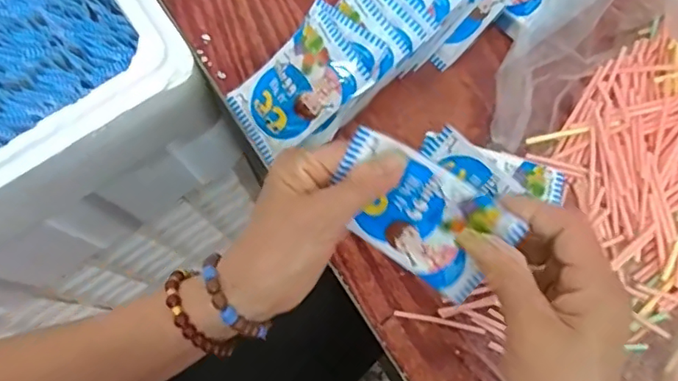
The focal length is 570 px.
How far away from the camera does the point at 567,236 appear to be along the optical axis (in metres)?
0.285

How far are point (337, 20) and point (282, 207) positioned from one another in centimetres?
16.2

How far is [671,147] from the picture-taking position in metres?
0.402

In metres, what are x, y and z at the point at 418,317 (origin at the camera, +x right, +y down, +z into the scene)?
(0.056, 0.089, 0.398)

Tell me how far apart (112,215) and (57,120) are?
17.1cm

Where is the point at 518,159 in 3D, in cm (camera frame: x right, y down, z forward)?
(13.2, -2.2, 41.5)

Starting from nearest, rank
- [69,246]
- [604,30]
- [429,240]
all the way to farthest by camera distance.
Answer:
[429,240]
[604,30]
[69,246]

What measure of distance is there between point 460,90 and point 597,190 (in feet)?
0.406

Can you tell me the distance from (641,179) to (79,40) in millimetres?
515

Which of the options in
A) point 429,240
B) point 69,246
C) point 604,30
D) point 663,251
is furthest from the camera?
point 69,246

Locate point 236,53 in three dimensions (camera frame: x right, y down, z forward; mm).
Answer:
(-82, -110, 454)

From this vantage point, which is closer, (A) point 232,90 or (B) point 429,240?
(B) point 429,240

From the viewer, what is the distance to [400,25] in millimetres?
404

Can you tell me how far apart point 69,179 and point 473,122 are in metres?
0.324

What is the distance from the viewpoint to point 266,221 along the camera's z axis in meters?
0.311

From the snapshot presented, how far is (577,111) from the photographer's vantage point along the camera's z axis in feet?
1.377

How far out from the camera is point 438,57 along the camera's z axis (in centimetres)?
44.0

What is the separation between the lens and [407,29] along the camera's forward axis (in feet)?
1.327

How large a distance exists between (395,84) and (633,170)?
18.2cm

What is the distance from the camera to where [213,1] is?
0.466 meters

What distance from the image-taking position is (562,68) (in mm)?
416

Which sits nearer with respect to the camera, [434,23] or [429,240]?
[429,240]

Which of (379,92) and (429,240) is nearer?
(429,240)
